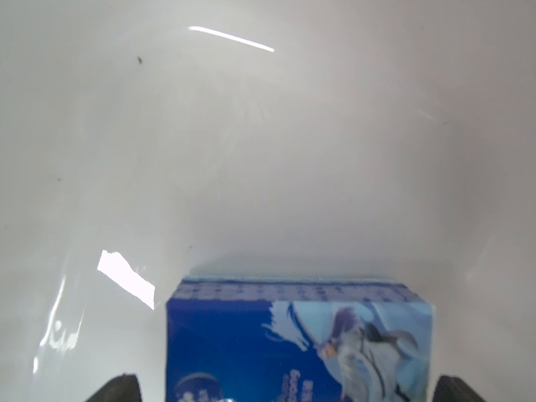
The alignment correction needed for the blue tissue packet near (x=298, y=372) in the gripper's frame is 0.2cm right and 0.7cm up.
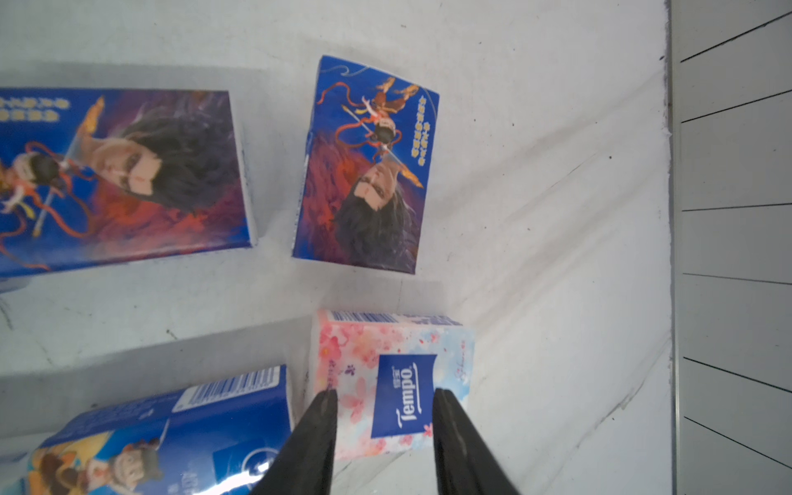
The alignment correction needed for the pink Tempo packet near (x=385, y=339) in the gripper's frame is 0.1cm left and 0.6cm up.
